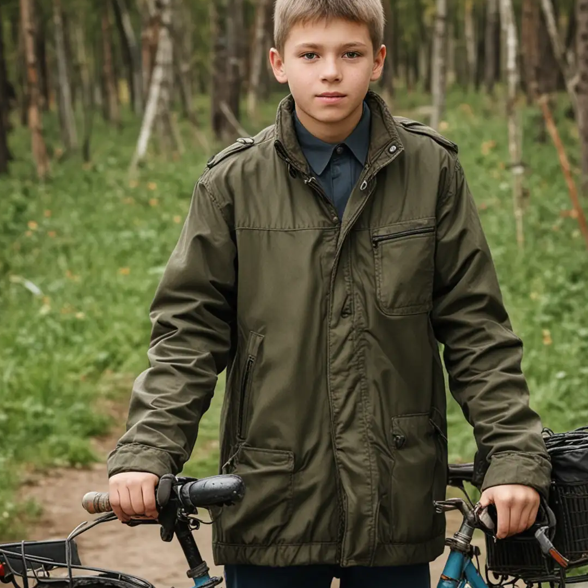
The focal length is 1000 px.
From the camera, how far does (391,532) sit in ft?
7.99

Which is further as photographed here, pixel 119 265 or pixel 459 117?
pixel 459 117

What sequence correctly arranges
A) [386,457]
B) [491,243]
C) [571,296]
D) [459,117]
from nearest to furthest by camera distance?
[386,457] → [571,296] → [491,243] → [459,117]

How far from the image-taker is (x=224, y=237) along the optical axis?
2.53m

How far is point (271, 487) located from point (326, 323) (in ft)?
1.39

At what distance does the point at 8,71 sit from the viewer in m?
38.6

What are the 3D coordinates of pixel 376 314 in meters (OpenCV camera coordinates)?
(0.20, 0.05, 2.45)

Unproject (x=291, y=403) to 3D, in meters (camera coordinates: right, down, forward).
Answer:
(-0.01, 0.27, 2.45)

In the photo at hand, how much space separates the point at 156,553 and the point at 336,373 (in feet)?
11.5

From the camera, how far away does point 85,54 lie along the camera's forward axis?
39.7 m

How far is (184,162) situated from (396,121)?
54.9ft

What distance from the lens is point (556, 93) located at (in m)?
25.8

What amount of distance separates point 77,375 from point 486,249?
6.27m

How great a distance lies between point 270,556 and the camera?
2.45 meters

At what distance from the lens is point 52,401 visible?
25.2 feet

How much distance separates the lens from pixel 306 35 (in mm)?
2470

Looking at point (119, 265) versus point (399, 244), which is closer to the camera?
point (399, 244)

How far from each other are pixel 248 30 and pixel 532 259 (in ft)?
99.8

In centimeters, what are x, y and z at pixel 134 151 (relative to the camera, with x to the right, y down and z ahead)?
(-360, -323, 2289)

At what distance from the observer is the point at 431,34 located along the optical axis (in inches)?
1758

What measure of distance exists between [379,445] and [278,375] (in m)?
0.30

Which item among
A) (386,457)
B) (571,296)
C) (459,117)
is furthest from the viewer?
(459,117)
